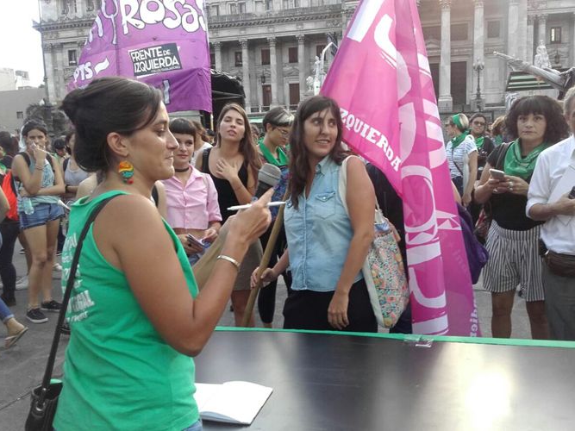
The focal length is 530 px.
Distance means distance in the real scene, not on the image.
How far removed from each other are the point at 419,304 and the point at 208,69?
11.8 feet

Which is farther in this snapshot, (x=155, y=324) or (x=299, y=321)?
(x=299, y=321)

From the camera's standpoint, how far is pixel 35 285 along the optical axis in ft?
16.3

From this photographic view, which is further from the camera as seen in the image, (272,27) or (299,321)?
(272,27)

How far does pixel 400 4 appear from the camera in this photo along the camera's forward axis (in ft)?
9.42

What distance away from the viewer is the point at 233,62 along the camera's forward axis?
56034mm

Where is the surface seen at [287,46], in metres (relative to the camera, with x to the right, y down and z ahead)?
(0.00, -17.32, 54.41)

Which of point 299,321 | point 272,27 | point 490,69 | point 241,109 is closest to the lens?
point 299,321

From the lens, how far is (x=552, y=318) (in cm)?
274

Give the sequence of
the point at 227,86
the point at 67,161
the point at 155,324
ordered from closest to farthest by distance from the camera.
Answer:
1. the point at 155,324
2. the point at 67,161
3. the point at 227,86

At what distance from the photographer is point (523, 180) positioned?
3.14 meters

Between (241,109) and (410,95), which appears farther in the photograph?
(241,109)

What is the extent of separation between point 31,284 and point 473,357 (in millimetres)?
4323

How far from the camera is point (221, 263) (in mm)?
1276

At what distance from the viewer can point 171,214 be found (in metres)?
3.50

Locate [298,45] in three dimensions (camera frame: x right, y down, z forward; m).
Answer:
(1.12, -17.03, 52.93)

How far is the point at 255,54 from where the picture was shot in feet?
181

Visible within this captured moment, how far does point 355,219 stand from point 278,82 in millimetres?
52960

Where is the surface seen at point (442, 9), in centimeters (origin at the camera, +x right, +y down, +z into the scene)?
(1347, -1792, 4573)

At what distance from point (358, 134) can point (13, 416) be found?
2.67m

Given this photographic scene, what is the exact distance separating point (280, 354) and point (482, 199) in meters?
1.87

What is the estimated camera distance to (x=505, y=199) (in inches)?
130

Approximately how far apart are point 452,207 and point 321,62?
22.6 metres
